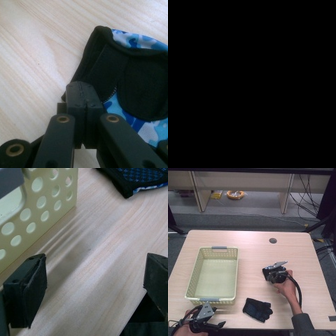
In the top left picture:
1. Tell me how far it is between the spot at pixel (4,8) and the blue glove at (161,87). Answer in cm.
15.9 cm.
2. Tell me how far it is between the spot at pixel (43,38) and the spot at pixel (136,58). Answer in cm.
8.3 cm.
3. Tell me how far it is between the spot at pixel (138,98) and the spot at pixel (0,31). Answer in cm.
13.3 cm.
4. Tell me how far it is between the spot at pixel (122,55) and the spot at pixel (51,41). Answer in cm.
6.4 cm.
5. What's the distance to the blue glove at (161,87) from the camera position? Answer in cm.
10.8 cm.
6. I want to know how far the spot at pixel (51,41) is from the camera. Answer in cm.
13.8 cm.
7. Range to the spot at pixel (138,98)? Answer in cm.
10.4 cm.
8. Looking at this photo, what's the depth of the spot at pixel (136,58)? Answer in cm.
11.9 cm.
